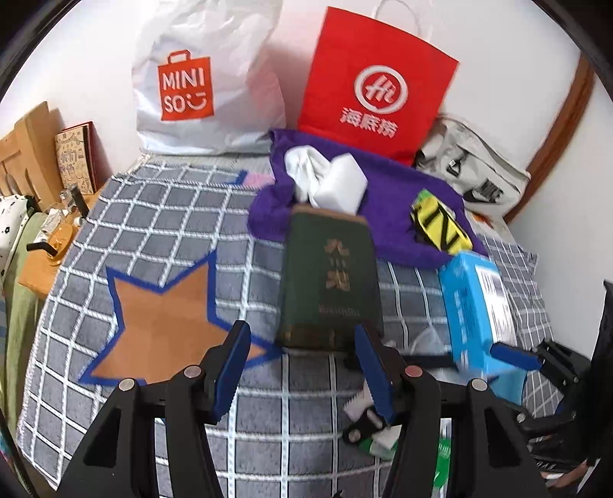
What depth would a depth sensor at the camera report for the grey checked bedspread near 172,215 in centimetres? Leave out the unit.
25.1
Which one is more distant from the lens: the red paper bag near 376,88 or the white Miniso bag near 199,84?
red paper bag
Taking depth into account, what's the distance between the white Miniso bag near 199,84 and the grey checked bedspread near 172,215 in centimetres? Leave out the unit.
17.0
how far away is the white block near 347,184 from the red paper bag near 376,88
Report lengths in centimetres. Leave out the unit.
18.4
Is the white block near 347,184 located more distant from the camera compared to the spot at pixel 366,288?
yes
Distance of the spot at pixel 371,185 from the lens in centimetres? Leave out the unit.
36.5
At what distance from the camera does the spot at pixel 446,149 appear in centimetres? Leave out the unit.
36.4
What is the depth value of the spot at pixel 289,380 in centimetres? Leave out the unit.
18.5
